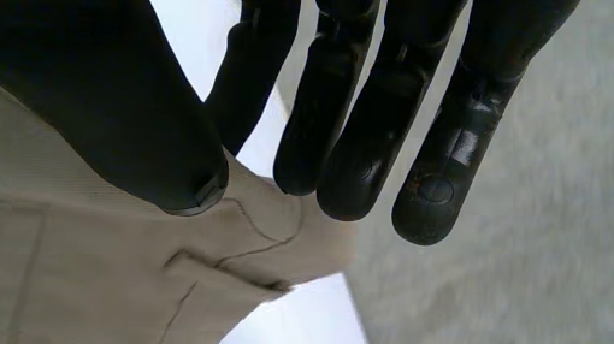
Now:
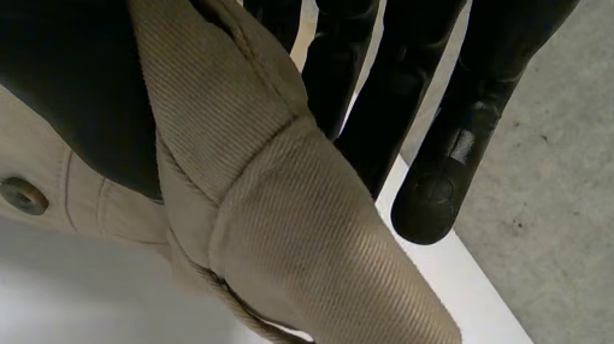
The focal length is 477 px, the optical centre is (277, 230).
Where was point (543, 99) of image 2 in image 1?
[550, 331]
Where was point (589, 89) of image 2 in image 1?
[609, 340]
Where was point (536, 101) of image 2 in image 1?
[540, 331]
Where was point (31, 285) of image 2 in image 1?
out of view
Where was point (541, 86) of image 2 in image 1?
[550, 314]
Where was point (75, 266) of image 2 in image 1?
out of view
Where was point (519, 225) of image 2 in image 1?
out of view
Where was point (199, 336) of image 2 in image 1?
out of view
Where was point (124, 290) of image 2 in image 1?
out of view
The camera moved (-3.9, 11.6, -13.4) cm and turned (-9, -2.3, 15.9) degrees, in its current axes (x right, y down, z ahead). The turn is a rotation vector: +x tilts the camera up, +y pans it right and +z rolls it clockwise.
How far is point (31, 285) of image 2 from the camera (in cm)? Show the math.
Match in image 1: out of view, so can't triangulate
Depth by eye ≈ 22.8 cm
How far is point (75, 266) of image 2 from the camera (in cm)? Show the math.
Match in image 1: out of view, so can't triangulate
Depth by eye ≈ 24.9 cm
